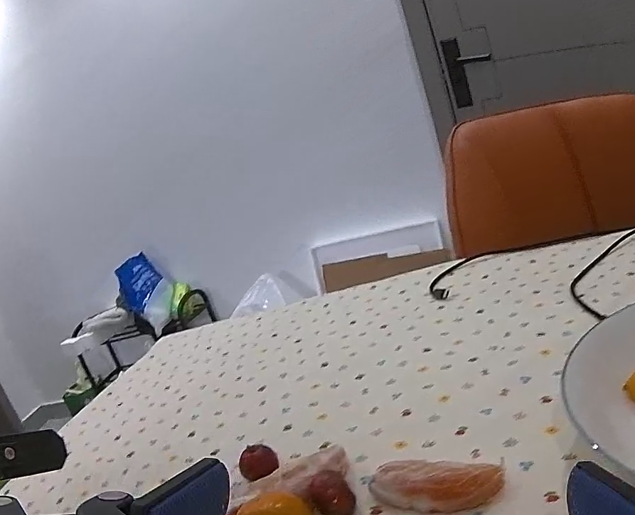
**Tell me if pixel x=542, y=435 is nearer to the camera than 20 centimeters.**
no

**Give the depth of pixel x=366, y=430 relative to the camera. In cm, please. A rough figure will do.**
Pixel x=366, y=430 sits about 32 centimeters away.

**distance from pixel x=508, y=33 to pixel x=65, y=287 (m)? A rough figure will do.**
2.05 meters or so.

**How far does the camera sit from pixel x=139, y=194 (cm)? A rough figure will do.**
Somewhere near 201 centimeters.

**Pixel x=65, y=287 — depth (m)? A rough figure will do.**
Close to 2.24 meters.

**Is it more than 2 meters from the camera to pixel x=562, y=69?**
no

